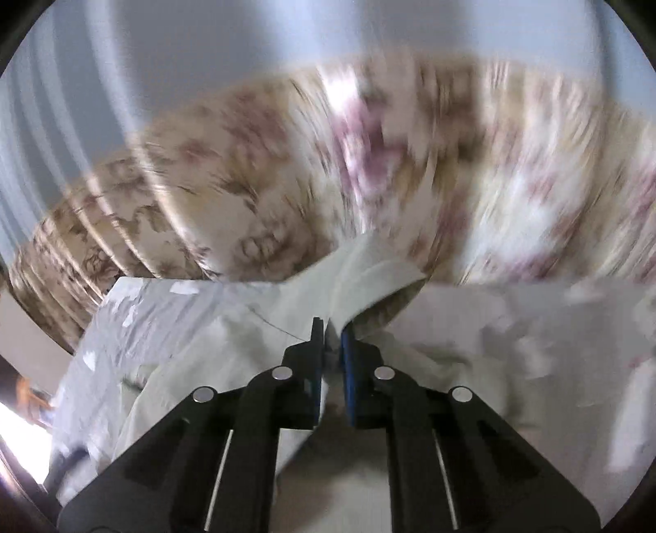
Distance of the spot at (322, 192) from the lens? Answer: 35.5 cm
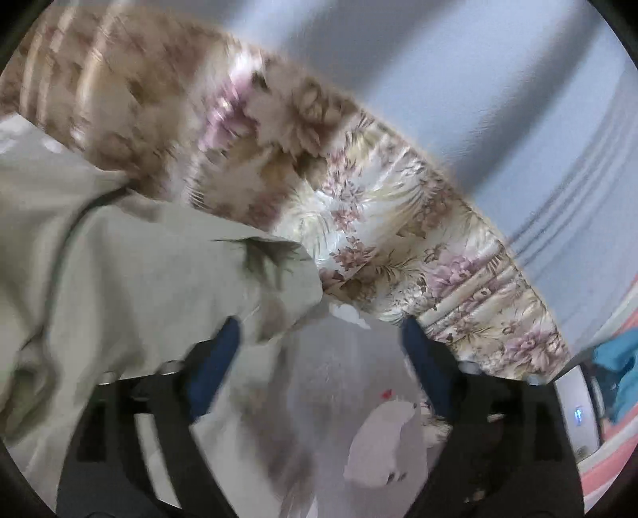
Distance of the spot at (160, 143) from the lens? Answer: 34.0 cm
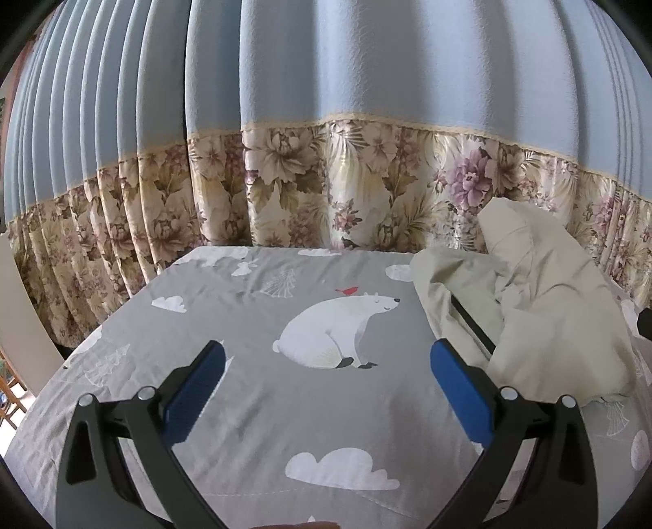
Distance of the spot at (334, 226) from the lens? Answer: 47.4 cm
